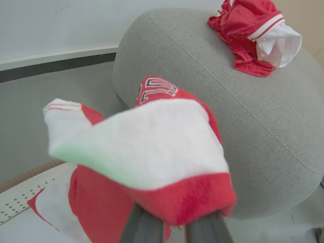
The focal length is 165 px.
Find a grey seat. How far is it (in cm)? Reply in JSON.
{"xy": [257, 111], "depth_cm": 30.7}
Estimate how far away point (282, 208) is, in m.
0.326
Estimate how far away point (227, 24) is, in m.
0.317
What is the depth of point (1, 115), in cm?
40.8
